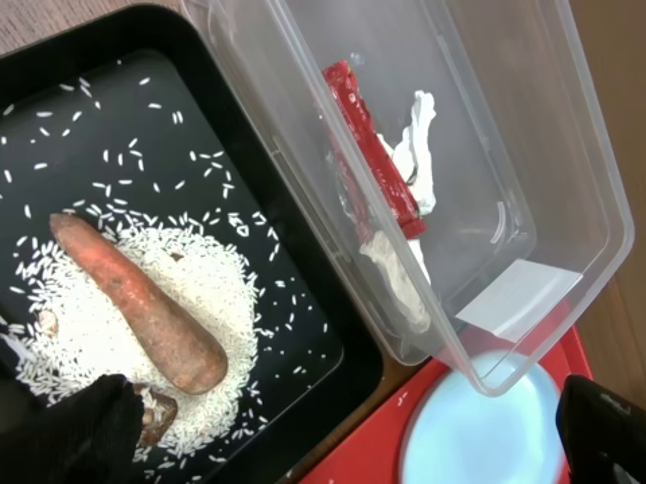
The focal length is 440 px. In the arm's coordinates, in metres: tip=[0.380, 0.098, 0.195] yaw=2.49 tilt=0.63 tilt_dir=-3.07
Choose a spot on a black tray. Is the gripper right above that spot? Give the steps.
Black tray: pixel (143, 38)
Where the gripper would land: (190, 280)
Error right in the picture ≈ -0.027 m
Error up in the picture ≈ 0.141 m
Picture right, in the arm's axes = (cos(yaw), sin(yaw)) = (cos(2.49), sin(2.49)) = (-0.795, 0.606)
Picture up, in the arm's axes = (-sin(yaw), cos(yaw)) = (-0.606, -0.795)
Move = error right × picture right + error up × picture up = -0.027 × (-0.795, 0.606) + 0.141 × (-0.606, -0.795) = (-0.064, -0.128) m
Target = tip + move = (0.380, 0.098) + (-0.064, -0.128) = (0.316, -0.030) m
Length of the move = √((-0.064)² + (-0.128)²) = 0.143 m
Lined up (within 0.02 m)? 0.143 ≥ 0.02, so no
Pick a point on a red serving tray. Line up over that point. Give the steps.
Red serving tray: pixel (362, 461)
Where the gripper would land: (190, 280)
Error right in the picture ≈ 0.129 m
Error up in the picture ≈ -0.153 m
Picture right, in the arm's axes = (cos(yaw), sin(yaw)) = (cos(2.49), sin(2.49)) = (-0.795, 0.606)
Picture up, in the arm's axes = (-sin(yaw), cos(yaw)) = (-0.606, -0.795)
Move = error right × picture right + error up × picture up = 0.129 × (-0.795, 0.606) + (-0.153) × (-0.606, -0.795) = (-0.010, 0.200) m
Target = tip + move = (0.380, 0.098) + (-0.010, 0.200) = (0.370, 0.298) m
Length of the move = √((-0.010)² + 0.200²) = 0.200 m
Lined up already (within 0.02 m)? 0.200 ≥ 0.02, so no
